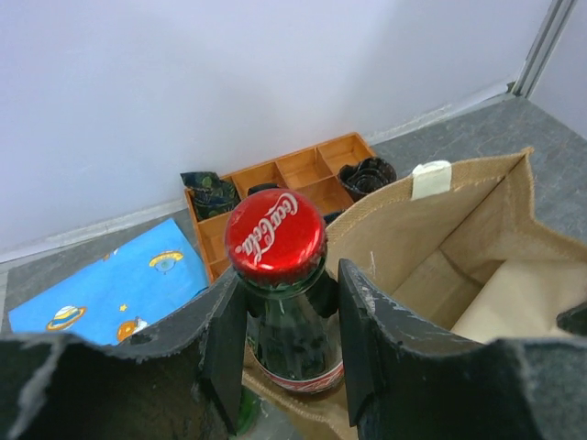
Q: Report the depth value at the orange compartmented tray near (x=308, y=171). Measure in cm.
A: About 69.6 centimetres.
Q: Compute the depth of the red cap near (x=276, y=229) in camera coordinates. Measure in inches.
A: About 4.3 inches.
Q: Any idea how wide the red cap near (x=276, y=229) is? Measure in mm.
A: About 31 millimetres.
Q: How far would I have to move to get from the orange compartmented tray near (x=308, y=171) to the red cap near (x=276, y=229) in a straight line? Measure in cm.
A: About 59.5 centimetres.
